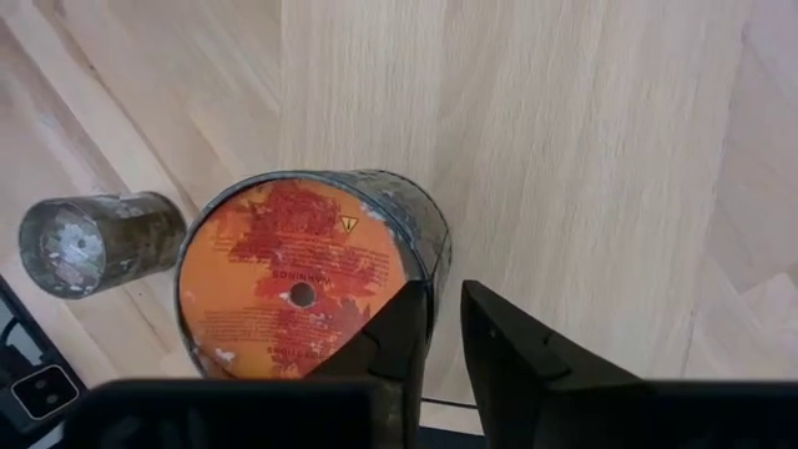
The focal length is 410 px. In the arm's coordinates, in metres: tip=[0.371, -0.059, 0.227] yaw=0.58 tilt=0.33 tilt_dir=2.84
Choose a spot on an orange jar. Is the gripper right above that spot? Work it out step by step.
Orange jar: pixel (299, 297)
Spot straight below the gripper: (463, 246)
Offset right in the image ~ -0.041 m
Offset up in the image ~ -0.003 m
Image right, in the arm's axes = (cos(yaw), sin(yaw)) = (cos(0.58), sin(0.58)) = (0.836, 0.548)
Image up, in the arm's axes = (-sin(yaw), cos(yaw)) = (-0.548, 0.836)
Move = offset right * image right + offset up * image up = -0.041 * (0.836, 0.548) + (-0.003) * (-0.548, 0.836) = (-0.033, -0.025) m
Target = tip + move = (0.371, -0.059) + (-0.033, -0.025) = (0.338, -0.084) m
Length of the move = sqrt((-0.033)**2 + (-0.025)**2) = 0.041 m
Lined up (within 0.02 m)? 0.041 >= 0.02, so no
